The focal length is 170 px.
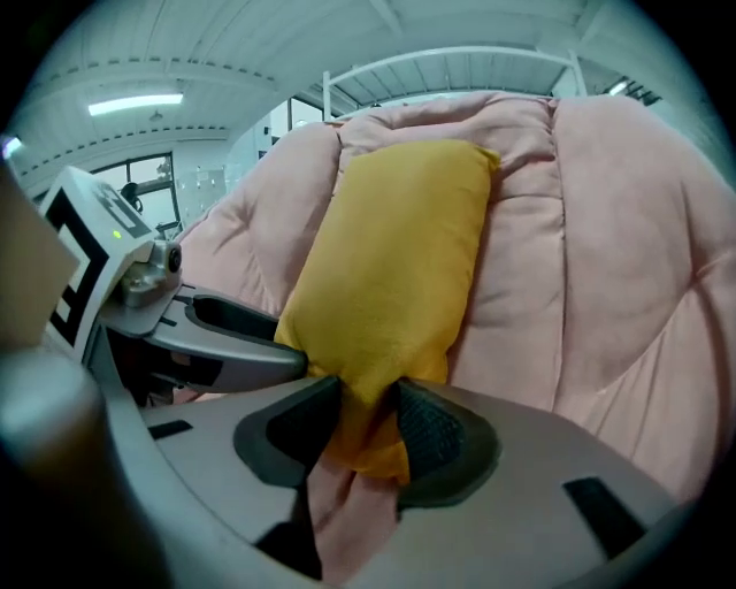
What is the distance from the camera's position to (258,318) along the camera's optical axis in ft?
0.49

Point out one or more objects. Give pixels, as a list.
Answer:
- cushion (391, 266)

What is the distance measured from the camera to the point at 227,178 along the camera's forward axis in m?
2.70

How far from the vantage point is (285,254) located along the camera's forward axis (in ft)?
0.85

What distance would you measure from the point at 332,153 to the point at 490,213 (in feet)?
0.98

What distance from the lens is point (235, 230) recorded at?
228mm

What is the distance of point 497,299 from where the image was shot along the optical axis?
15.1 centimetres

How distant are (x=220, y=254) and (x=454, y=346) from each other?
325 millimetres

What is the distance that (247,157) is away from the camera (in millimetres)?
3012

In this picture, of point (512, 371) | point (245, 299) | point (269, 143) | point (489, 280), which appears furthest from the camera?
point (269, 143)

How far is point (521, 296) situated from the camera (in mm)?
137

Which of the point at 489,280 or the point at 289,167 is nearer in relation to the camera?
the point at 489,280

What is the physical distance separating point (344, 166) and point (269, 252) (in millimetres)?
199

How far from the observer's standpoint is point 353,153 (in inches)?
9.90

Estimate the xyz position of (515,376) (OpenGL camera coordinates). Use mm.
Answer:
(133, -76, -120)

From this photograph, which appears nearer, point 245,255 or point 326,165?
point 245,255

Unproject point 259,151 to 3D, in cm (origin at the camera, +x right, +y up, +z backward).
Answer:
(-269.1, 351.2, -321.2)

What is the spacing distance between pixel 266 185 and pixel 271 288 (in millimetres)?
174
